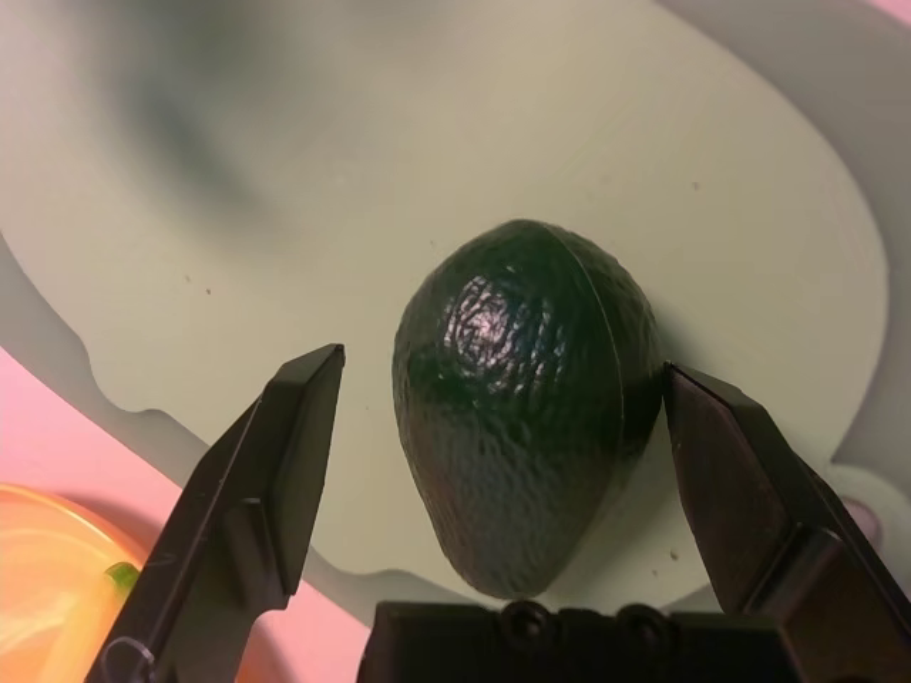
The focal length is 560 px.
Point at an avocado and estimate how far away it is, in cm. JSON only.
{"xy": [527, 356], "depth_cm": 10.2}
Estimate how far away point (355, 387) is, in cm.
17.4
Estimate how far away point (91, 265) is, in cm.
20.0
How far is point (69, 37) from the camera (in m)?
0.194
